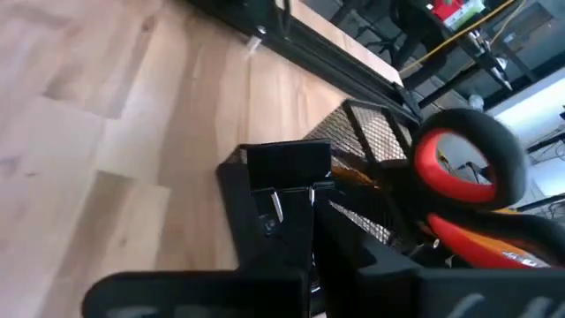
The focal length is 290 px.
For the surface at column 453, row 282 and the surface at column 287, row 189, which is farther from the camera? surface at column 287, row 189
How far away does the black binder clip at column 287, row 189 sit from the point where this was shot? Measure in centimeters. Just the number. 11.3
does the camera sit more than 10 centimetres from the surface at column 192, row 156 yes
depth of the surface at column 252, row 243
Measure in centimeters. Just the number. 19.5
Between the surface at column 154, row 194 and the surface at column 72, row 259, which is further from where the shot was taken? surface at column 154, row 194
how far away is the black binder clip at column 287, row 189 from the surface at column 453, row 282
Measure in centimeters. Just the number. 8.1
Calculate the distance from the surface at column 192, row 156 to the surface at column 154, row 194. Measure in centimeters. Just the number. 4.0
